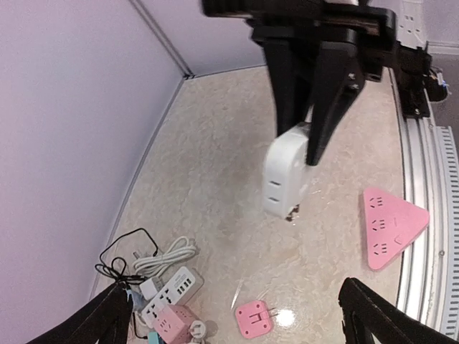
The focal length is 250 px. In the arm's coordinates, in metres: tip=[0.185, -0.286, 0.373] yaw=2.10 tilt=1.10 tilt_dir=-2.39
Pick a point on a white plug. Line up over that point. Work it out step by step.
White plug: pixel (287, 175)
Going straight down, the gripper lands at: (318, 310)
Gap right in the picture ≈ 0.024 m (measured in the arm's xy plane; from this camera angle, the point appears left of the landing spot)
Gap up in the picture ≈ 0.066 m
Picture right, in the arm's axes = (cos(yaw), sin(yaw)) = (cos(2.10), sin(2.10)) = (-0.505, 0.863)
Picture up, in the arm's axes = (-sin(yaw), cos(yaw)) = (-0.863, -0.505)
Move = gap right * picture right + gap up * picture up = 0.024 * (-0.505, 0.863) + 0.066 * (-0.863, -0.505) = (-0.069, -0.013) m
New position = tip + move = (0.185, -0.286) + (-0.069, -0.013) = (0.116, -0.299) m
Length of the move = sqrt((-0.069)^2 + (-0.013)^2) = 0.070 m
Lined up before the move (within 0.02 m)? 0.070 >= 0.02, so no
